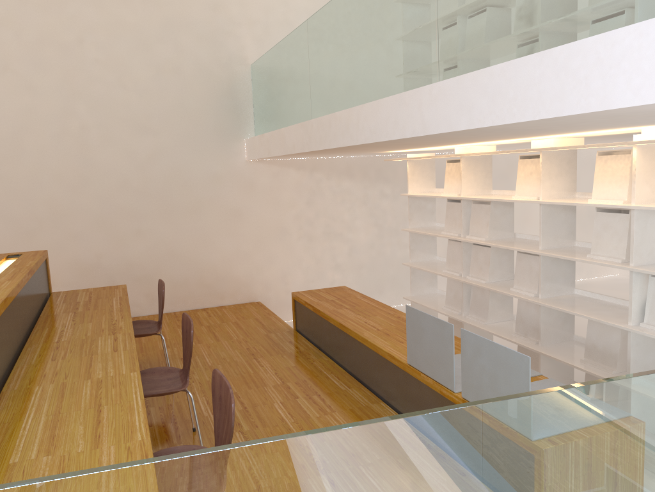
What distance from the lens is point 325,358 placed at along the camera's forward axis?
4292mm

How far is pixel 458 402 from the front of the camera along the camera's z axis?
2.66 meters

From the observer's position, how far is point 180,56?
18.8 ft

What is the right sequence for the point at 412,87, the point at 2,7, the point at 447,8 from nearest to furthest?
1. the point at 447,8
2. the point at 412,87
3. the point at 2,7

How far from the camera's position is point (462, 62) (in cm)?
250

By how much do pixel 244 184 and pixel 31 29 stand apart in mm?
2431

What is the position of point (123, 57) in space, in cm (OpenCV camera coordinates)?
(-199, -183, 554)

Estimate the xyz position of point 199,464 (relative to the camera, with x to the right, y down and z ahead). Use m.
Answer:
(-0.30, 0.51, 1.33)

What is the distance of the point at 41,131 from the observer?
536 centimetres

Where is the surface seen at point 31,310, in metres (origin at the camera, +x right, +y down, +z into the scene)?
(-1.71, 0.37, 3.28)

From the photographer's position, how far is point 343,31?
12.0 ft

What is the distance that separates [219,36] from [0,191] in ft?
8.53

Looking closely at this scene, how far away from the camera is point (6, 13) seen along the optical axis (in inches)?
203

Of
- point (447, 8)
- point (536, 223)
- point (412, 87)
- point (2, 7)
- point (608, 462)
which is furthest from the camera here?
point (536, 223)

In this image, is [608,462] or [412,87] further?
[412,87]

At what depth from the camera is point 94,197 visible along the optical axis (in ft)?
18.3

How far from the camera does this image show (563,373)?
393 centimetres

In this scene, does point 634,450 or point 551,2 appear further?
point 551,2

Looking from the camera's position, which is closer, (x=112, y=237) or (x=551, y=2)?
(x=551, y=2)

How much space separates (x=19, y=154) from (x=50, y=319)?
263cm

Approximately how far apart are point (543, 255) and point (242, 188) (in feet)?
11.1

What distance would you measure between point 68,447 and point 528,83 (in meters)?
1.91

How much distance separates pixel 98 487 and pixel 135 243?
4.75 metres
